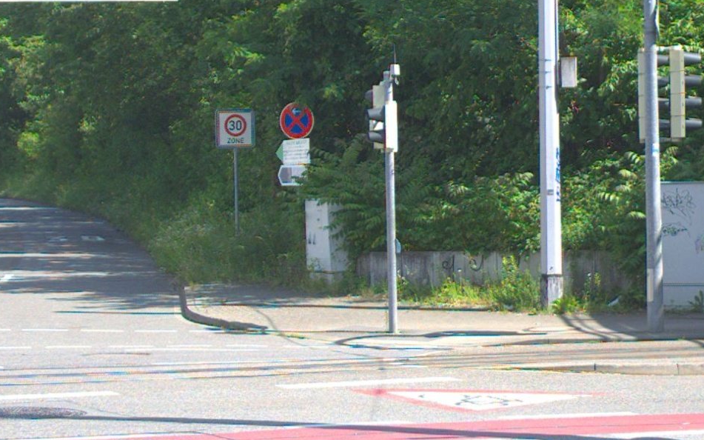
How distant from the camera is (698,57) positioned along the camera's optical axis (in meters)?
31.1

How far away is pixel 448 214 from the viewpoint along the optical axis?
36514 millimetres

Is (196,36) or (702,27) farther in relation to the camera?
(196,36)

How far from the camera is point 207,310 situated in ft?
117

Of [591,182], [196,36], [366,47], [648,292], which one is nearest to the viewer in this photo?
[648,292]

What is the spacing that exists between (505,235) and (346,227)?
2636 millimetres

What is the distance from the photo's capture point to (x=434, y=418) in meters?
18.7

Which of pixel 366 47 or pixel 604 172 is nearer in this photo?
pixel 604 172

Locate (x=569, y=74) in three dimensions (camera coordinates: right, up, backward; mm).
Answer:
(2936, 1949, -34193)

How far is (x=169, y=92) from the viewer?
69864 millimetres

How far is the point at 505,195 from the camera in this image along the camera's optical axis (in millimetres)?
36364

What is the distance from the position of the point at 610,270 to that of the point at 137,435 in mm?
18841

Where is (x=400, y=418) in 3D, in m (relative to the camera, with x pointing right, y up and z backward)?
(0.36, -1.45, -18.73)

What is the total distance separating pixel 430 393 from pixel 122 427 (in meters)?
3.44

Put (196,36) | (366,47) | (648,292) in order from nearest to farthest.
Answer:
1. (648,292)
2. (366,47)
3. (196,36)

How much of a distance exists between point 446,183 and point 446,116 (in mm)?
1024

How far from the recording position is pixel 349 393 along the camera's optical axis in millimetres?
20458

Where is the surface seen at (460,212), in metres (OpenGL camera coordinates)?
(1.56, 0.11, -36.74)

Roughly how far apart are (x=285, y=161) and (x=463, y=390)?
24.6 meters

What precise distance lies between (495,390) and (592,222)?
50.8 feet

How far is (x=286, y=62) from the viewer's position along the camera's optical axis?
40.5 metres

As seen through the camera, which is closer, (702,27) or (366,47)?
(702,27)

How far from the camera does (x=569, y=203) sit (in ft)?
112
